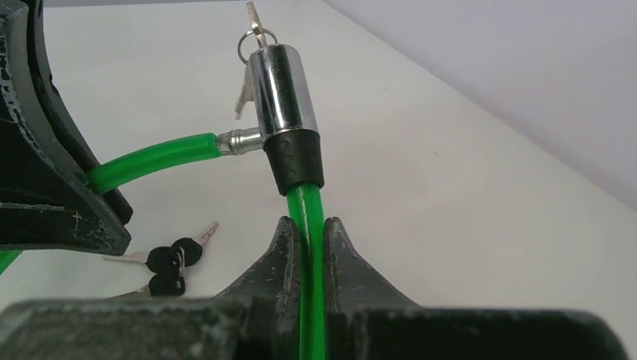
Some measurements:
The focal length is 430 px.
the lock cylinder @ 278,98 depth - 15.2 centimeters
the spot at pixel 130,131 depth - 40.9 centimeters
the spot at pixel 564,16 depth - 53.8 centimeters
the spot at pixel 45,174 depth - 16.7 centimeters
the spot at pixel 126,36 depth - 54.5 centimeters
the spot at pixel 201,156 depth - 18.2 centimeters
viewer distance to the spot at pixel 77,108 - 41.6 centimeters
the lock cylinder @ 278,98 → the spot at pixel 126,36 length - 48.4 centimeters
